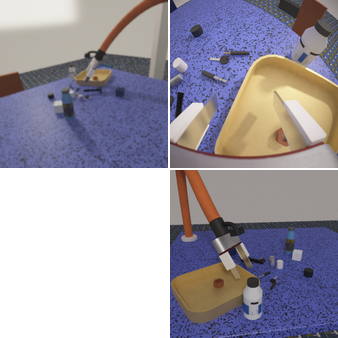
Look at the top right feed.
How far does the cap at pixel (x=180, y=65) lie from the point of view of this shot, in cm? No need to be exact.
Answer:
Looks like 16 cm.
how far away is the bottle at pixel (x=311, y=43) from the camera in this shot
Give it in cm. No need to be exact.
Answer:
That's 13 cm.
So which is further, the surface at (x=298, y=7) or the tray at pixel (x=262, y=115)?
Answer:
the surface at (x=298, y=7)
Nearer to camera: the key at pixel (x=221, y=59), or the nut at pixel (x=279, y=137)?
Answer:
Closer: the nut
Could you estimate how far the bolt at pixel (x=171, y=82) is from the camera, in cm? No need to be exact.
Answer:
It's 15 cm away.
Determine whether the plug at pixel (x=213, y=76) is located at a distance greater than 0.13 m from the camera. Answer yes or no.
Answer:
yes
